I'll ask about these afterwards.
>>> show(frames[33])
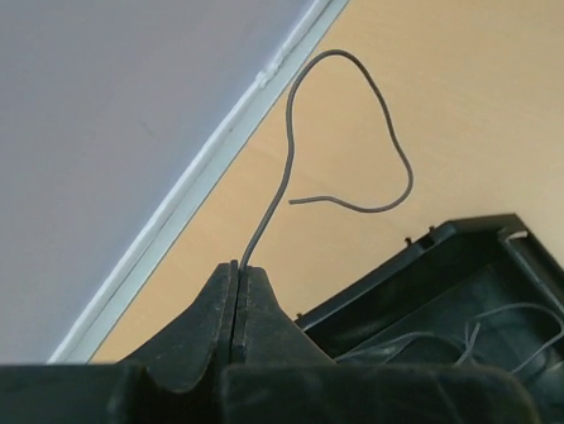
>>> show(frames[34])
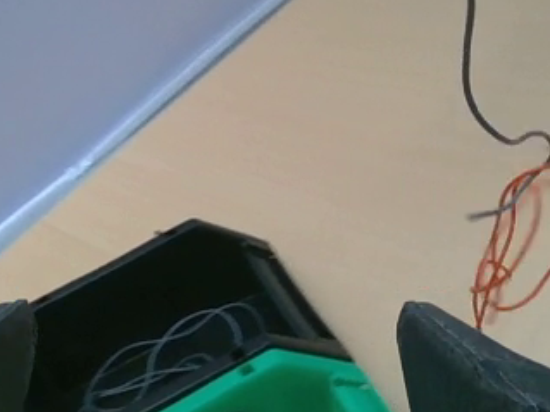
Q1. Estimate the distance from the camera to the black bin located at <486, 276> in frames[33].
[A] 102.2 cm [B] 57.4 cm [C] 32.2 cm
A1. [C] 32.2 cm

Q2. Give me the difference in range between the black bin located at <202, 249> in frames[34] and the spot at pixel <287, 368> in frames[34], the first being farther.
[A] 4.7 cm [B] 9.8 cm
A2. [B] 9.8 cm

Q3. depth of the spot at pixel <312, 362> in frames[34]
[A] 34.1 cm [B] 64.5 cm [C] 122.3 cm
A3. [A] 34.1 cm

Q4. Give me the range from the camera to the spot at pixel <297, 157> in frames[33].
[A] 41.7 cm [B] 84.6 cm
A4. [A] 41.7 cm

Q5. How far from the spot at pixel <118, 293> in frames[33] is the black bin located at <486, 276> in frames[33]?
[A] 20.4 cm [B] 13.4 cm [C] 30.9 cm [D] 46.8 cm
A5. [C] 30.9 cm

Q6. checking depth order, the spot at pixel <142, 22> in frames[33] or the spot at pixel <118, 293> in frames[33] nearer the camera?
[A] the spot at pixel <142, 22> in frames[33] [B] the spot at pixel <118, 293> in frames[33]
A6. [A] the spot at pixel <142, 22> in frames[33]

